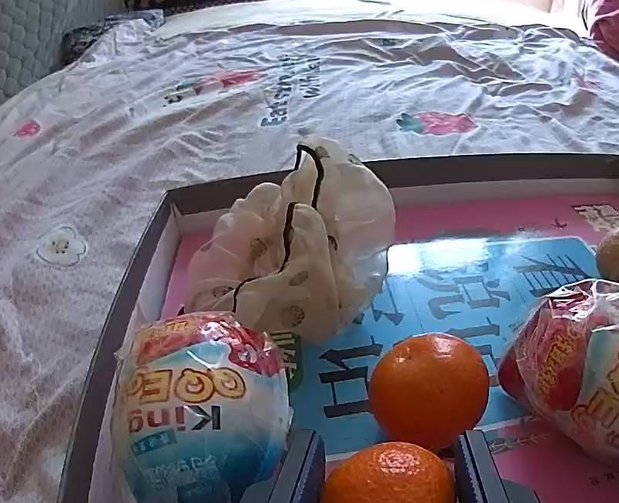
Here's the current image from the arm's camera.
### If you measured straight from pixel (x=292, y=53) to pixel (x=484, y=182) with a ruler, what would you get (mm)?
446 millimetres

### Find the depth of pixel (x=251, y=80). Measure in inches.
21.1 inches

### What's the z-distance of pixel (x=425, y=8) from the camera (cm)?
119.5 centimetres

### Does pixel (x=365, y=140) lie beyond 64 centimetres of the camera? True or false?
false

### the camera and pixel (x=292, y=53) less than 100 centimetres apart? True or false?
true

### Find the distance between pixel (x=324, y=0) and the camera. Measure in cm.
143.4 centimetres

